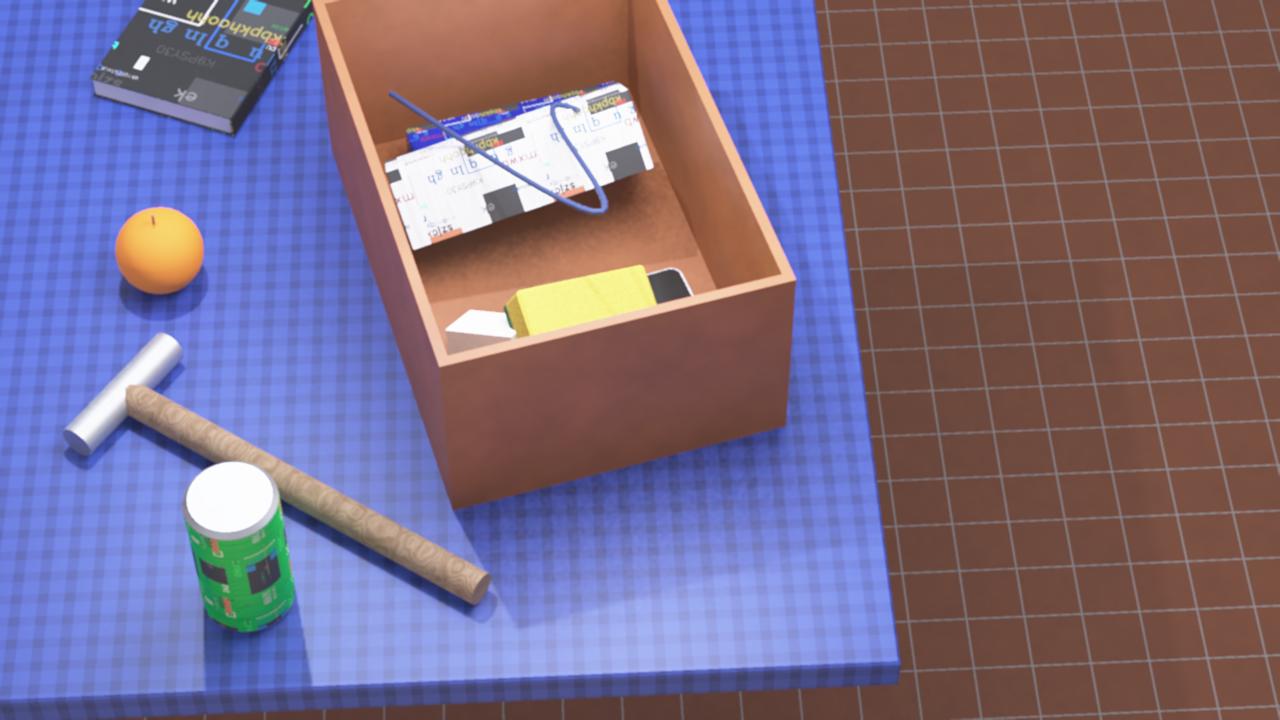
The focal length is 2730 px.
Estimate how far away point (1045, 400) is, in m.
2.98
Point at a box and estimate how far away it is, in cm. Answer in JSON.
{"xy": [530, 146], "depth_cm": 209.3}
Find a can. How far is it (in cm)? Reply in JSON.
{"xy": [239, 546], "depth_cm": 185.3}
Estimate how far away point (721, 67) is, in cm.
229.1
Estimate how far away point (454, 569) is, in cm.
194.2
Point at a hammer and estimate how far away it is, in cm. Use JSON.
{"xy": [290, 480], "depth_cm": 199.1}
